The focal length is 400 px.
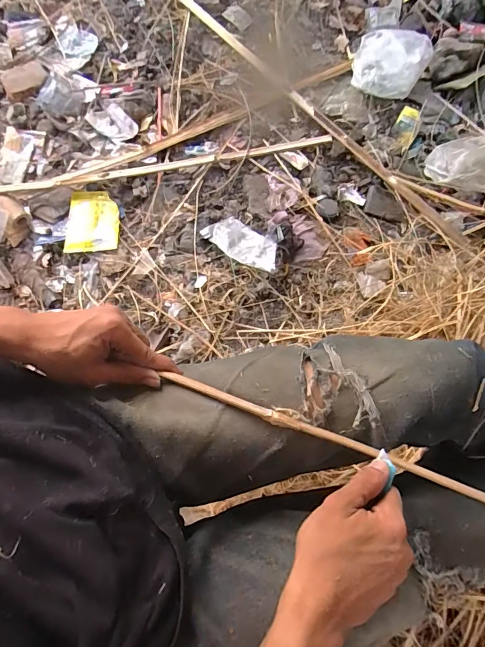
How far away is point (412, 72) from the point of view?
88.5 cm

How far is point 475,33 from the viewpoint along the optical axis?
3.079 feet

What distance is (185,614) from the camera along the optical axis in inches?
13.48

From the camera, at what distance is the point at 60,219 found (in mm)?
828

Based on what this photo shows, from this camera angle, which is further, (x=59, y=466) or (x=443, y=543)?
(x=443, y=543)

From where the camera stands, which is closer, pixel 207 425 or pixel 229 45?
pixel 207 425

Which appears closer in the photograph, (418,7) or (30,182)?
(30,182)

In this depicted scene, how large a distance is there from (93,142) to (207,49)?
0.355m

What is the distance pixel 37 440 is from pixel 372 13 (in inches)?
46.77

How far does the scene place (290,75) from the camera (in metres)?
0.921

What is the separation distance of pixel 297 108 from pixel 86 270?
0.571 m

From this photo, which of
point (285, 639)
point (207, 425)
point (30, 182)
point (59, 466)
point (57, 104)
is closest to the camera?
point (285, 639)

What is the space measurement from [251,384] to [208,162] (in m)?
0.606

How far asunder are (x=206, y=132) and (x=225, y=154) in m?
0.071

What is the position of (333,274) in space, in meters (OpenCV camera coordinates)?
(0.173, -0.093, 0.771)

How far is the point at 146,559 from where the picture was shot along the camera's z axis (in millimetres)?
351

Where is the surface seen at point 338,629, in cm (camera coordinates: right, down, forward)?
(7.4, 23.5, 31.0)

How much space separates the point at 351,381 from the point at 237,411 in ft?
0.389

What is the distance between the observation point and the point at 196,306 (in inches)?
29.83

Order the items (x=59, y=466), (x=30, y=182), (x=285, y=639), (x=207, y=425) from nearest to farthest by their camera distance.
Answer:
(x=285, y=639)
(x=59, y=466)
(x=207, y=425)
(x=30, y=182)

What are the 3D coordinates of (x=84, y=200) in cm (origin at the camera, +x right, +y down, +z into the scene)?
(-32.8, -25.5, 84.0)

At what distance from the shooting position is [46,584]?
0.959 feet

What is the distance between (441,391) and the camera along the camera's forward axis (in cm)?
40.3
